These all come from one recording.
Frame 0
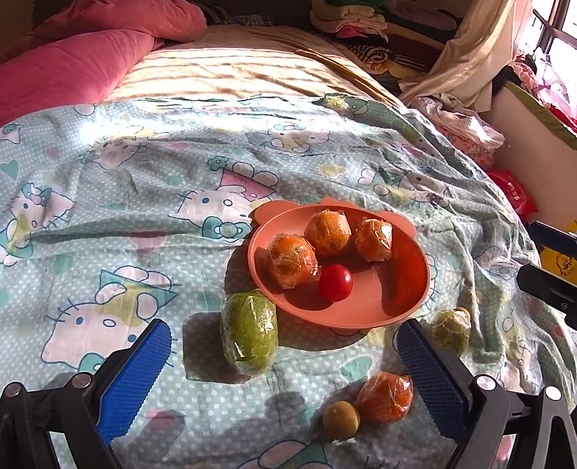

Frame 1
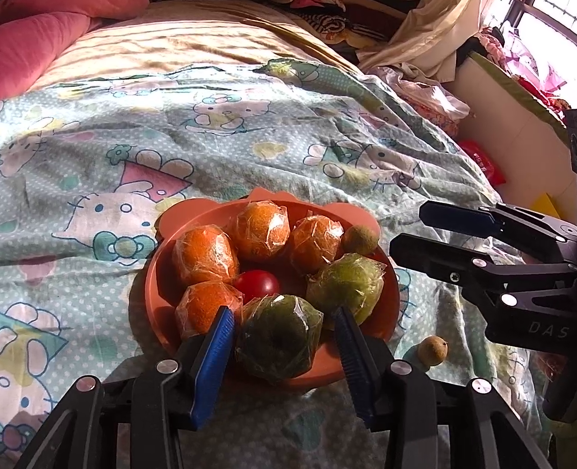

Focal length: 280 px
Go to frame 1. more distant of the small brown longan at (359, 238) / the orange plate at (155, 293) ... The small brown longan
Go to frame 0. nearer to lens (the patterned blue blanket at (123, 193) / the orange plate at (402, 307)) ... The orange plate
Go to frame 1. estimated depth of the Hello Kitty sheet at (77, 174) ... 18.2 centimetres
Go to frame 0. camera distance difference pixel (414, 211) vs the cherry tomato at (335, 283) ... 9.8 centimetres
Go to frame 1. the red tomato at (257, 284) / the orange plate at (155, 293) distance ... 6.1 centimetres
